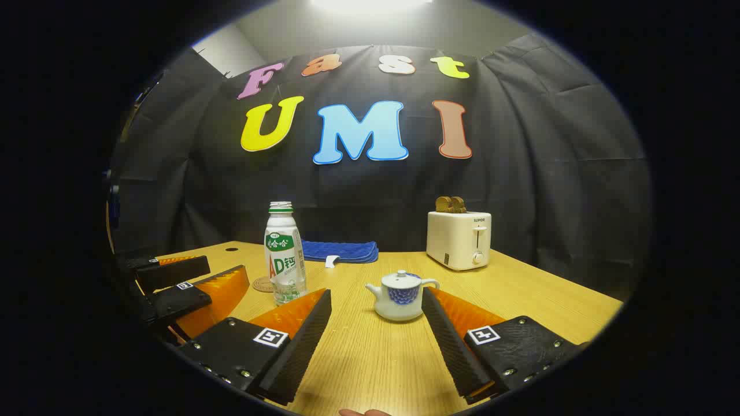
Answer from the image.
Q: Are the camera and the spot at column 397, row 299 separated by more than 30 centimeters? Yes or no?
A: no
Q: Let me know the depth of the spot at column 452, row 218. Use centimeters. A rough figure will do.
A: 43 centimeters
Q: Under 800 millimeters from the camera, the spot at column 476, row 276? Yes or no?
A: yes
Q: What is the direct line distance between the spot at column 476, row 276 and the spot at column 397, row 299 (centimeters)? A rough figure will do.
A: 26 centimeters
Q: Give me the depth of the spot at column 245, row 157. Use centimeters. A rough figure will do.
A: 65 centimeters
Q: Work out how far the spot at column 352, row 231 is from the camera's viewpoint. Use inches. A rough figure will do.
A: 27 inches
